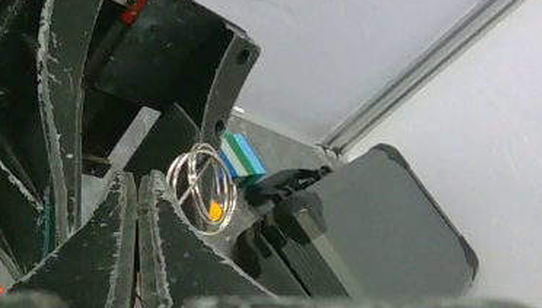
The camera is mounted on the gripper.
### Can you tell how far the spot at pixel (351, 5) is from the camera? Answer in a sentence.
The camera depth at the spot at pixel (351, 5) is 930 millimeters.

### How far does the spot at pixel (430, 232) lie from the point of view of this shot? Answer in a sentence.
The depth of the spot at pixel (430, 232) is 857 millimeters.

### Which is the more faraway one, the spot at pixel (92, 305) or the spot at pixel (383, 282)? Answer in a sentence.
Of the spot at pixel (92, 305) and the spot at pixel (383, 282), the more remote from the camera is the spot at pixel (383, 282).

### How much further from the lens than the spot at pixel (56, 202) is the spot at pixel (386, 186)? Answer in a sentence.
Relative to the camera, the spot at pixel (386, 186) is deeper than the spot at pixel (56, 202) by 654 millimeters.

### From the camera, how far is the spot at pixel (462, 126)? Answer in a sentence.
From the viewpoint of this photo, the spot at pixel (462, 126) is 992 millimeters away.

